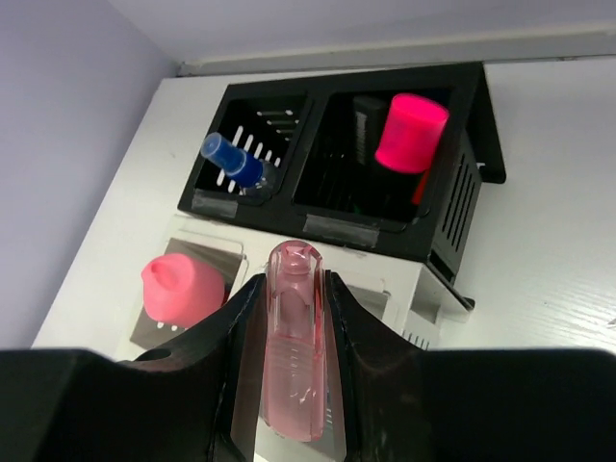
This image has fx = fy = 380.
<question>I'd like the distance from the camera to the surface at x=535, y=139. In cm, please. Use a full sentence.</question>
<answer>The range from the camera to the surface at x=535, y=139 is 29.3cm.</answer>
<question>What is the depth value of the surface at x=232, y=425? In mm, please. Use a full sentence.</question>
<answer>From where the picture was taken, the surface at x=232, y=425 is about 78mm away.</answer>
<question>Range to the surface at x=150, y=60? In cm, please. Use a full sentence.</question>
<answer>Measured from the camera, the surface at x=150, y=60 is 62.9cm away.</answer>
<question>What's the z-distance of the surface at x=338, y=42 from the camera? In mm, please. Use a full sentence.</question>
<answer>Looking through the camera, the surface at x=338, y=42 is about 441mm away.</answer>
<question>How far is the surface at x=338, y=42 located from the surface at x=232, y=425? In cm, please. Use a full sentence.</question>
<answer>The estimated distance from the surface at x=232, y=425 to the surface at x=338, y=42 is 45.0cm.</answer>
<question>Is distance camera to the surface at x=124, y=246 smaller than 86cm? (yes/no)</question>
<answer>Yes</answer>
